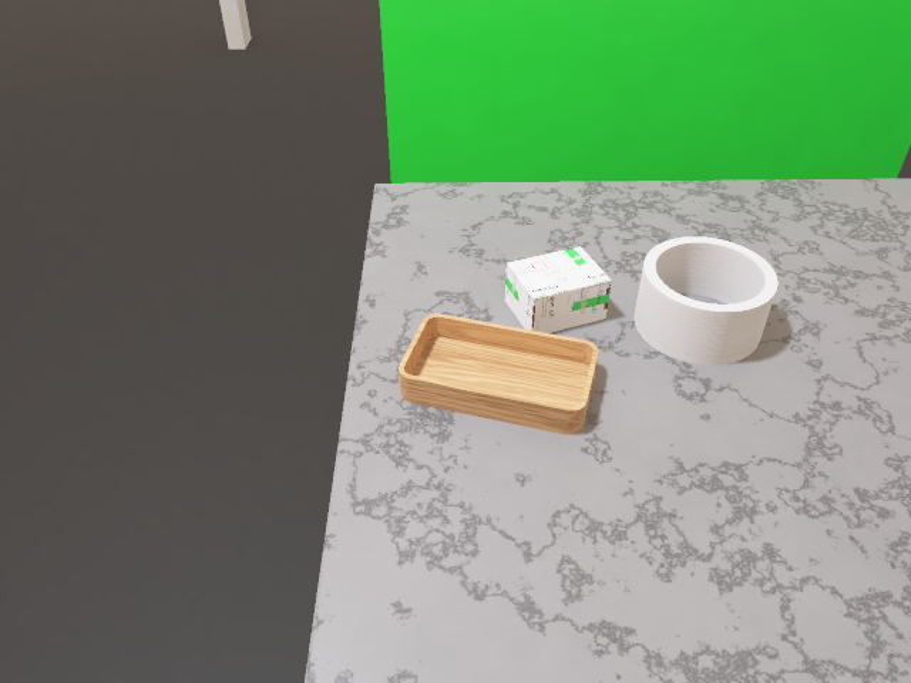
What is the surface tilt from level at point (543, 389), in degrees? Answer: 0 deg
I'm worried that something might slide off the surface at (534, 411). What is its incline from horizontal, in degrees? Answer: 89 deg
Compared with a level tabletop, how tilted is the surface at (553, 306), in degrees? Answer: 90 deg
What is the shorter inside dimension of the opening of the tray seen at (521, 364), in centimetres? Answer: 6 cm
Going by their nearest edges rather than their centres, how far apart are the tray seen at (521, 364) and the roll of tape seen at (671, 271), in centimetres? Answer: 5 cm
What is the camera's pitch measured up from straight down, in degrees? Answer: 50 deg
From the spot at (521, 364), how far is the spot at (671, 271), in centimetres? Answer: 15 cm
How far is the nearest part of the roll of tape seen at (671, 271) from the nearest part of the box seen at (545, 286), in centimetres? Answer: 2 cm
